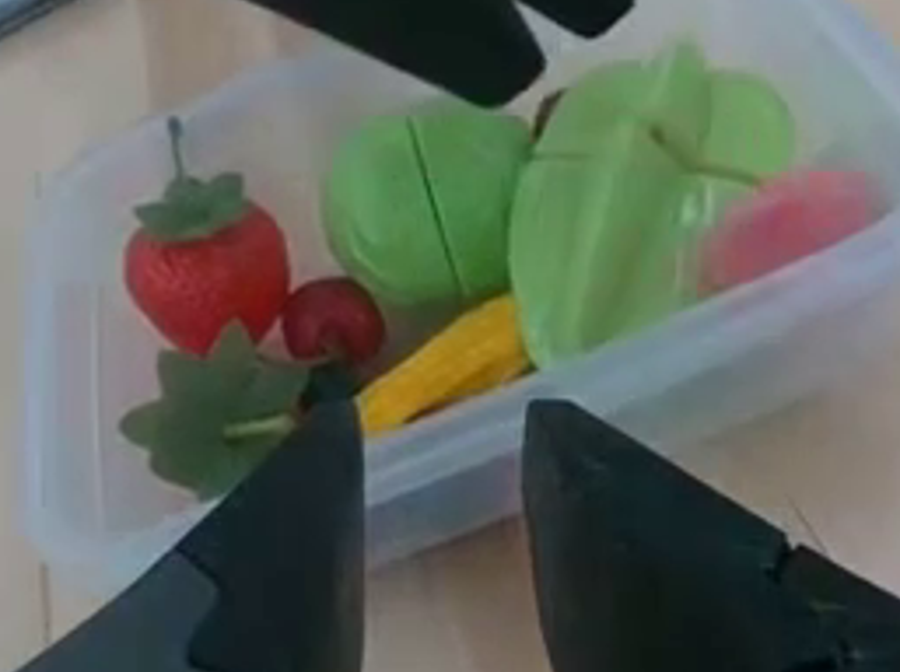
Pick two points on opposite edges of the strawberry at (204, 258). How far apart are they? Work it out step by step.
Physical span ≈ 3.7 cm
Endpoints: (147, 207), (275, 321)
Span in the image = √((275 - 147)² + (321 - 207)²) = 171 px
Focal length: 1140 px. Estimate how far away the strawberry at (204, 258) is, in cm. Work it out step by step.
Distance = focal length × physical span / span in the image = 1140 × 3.7 / 171 = 24.7 cm
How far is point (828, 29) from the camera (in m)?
0.210
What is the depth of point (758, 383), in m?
0.196
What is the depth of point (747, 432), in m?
0.216
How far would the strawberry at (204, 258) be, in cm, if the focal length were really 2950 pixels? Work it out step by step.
Distance = focal length × physical span / span in the image = 2950 × 3.7 / 171 = 63.8 cm
